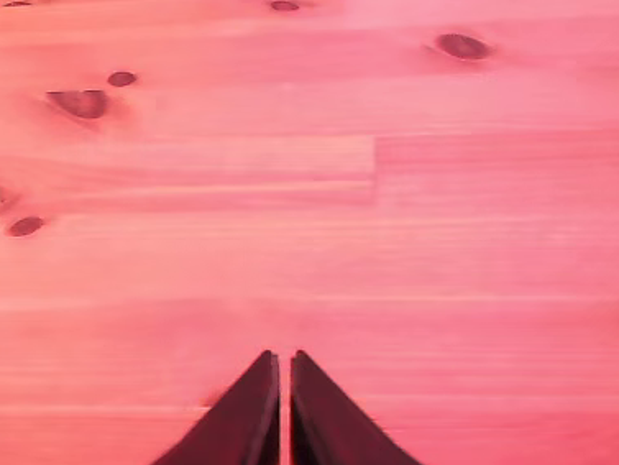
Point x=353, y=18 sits 16.4 inches from the camera.
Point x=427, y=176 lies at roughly 12.6 inches from the camera.
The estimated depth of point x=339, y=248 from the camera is 11.6 inches.
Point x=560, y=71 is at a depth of 14.4 inches.
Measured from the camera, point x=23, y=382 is 10.2 inches away.
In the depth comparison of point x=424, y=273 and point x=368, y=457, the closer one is point x=368, y=457.
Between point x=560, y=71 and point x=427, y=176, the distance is 4.0 inches.
